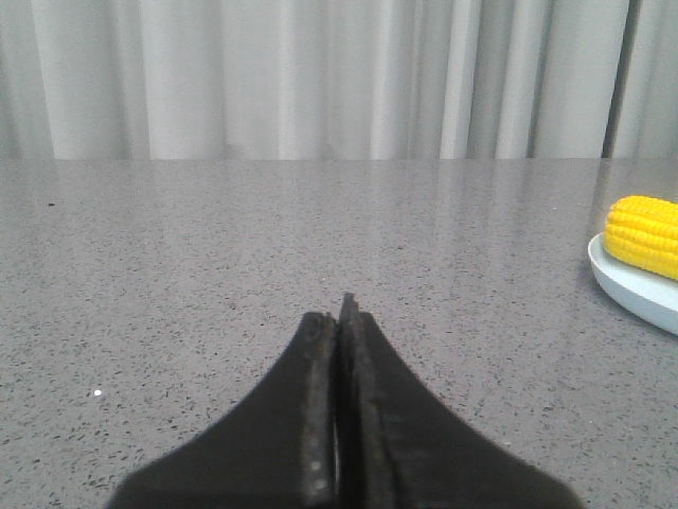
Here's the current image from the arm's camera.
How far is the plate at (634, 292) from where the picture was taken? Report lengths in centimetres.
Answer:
It's 31.5 centimetres away.
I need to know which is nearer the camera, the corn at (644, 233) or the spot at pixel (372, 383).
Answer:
The spot at pixel (372, 383) is in front.
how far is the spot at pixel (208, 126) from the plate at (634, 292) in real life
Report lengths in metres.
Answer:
They're about 0.581 metres apart.
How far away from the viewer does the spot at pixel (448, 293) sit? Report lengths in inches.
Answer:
I'd estimate 14.1 inches.
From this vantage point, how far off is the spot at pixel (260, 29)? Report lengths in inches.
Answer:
Close to 27.2 inches.
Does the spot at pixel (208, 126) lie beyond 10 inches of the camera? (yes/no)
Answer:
Yes.
